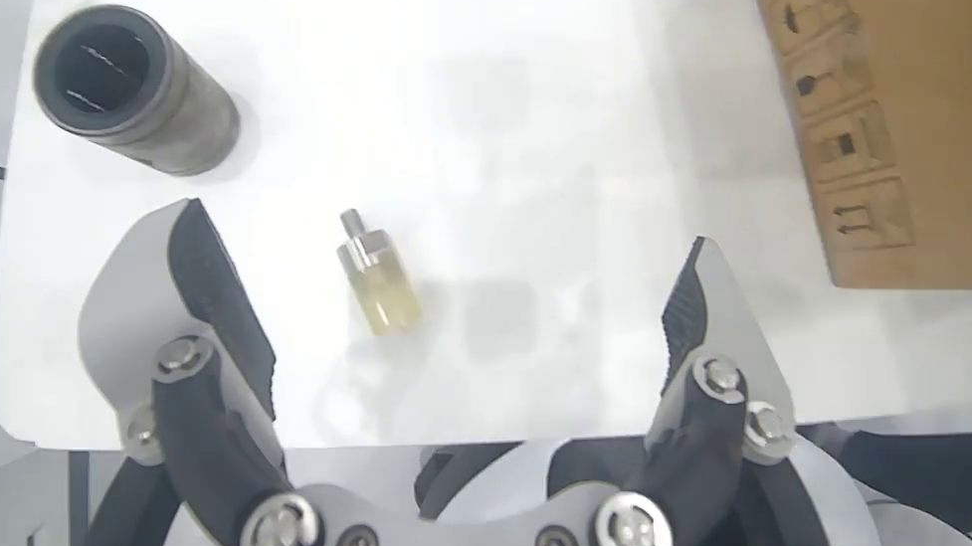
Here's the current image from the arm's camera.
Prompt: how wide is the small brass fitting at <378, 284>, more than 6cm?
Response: no

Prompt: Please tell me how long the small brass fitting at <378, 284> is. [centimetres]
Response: roughly 6.2cm

